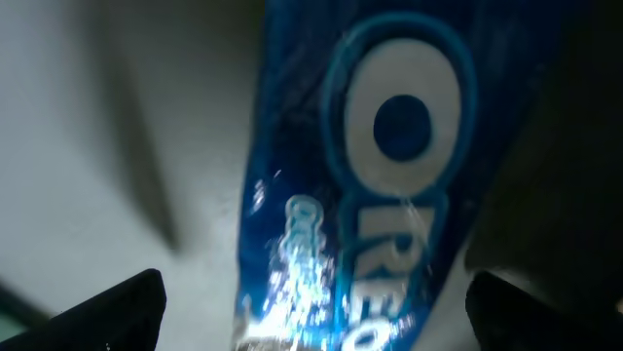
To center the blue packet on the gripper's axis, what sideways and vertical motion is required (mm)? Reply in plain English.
Just 17 mm to the right and 63 mm up.
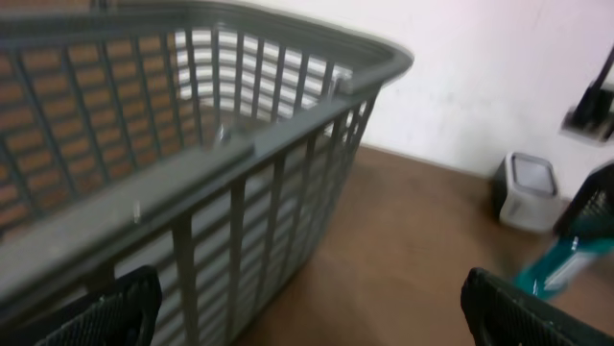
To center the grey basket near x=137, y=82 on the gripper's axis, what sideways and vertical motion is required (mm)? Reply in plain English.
Just 203 mm to the left and 8 mm up.
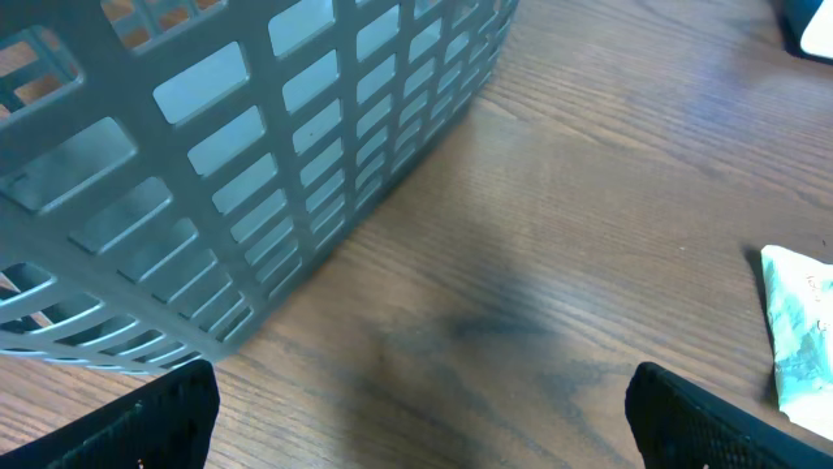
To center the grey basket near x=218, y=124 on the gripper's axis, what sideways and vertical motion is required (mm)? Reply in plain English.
Just 59 mm to the left and 47 mm up.
